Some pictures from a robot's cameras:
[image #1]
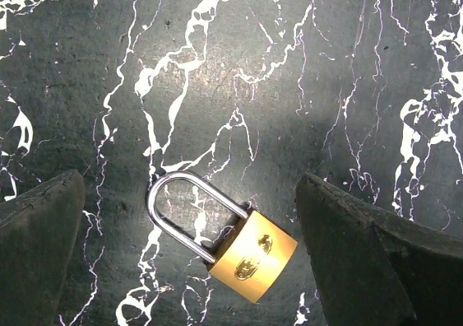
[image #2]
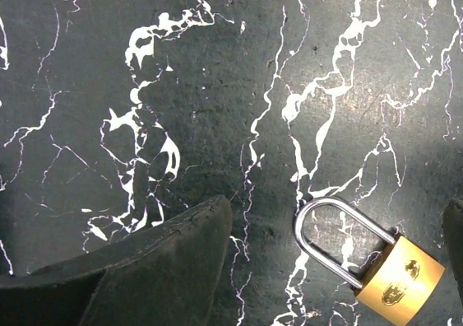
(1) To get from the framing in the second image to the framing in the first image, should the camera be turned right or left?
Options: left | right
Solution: right
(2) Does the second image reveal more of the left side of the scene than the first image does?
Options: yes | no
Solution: yes
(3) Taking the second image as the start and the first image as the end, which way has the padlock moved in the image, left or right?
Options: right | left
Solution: left
